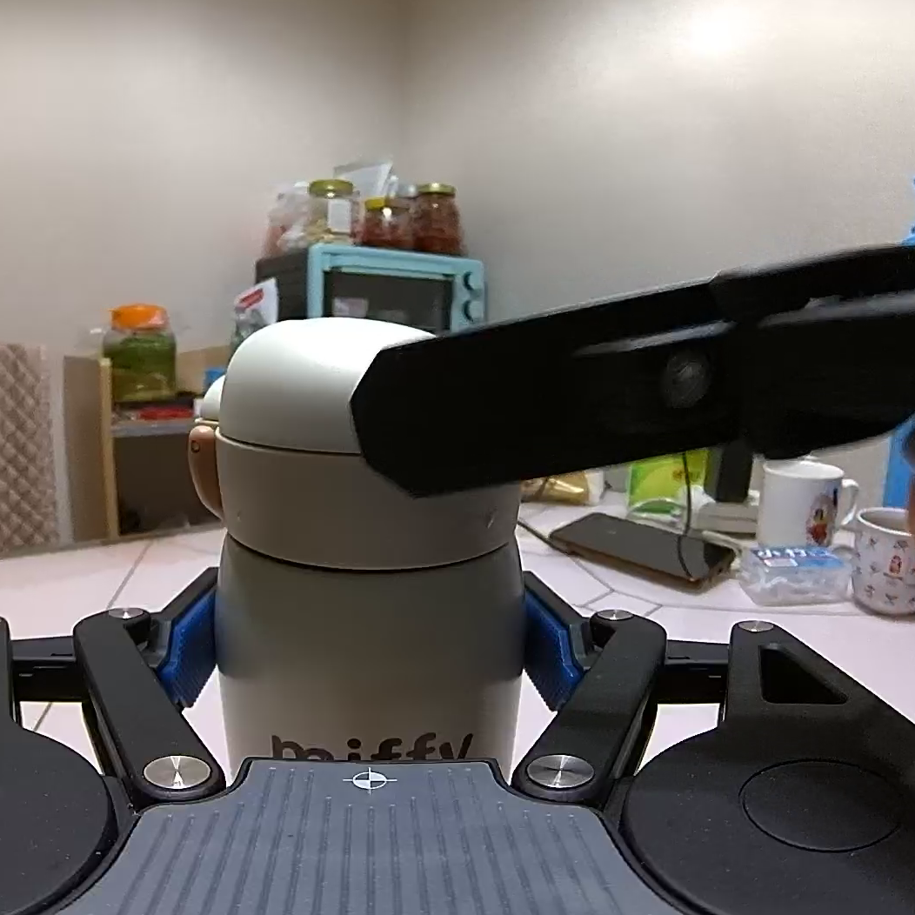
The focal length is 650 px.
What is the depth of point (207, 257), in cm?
139.4
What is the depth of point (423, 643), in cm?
10.1
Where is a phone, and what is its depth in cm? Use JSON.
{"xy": [692, 560], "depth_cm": 49.2}
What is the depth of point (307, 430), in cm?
9.5
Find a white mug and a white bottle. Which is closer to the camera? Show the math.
White mug: pixel (890, 560), depth ≈ 36.0 cm
White bottle: pixel (368, 607), depth ≈ 9.9 cm
Depths: 9.9 < 36.0
Closer: white bottle
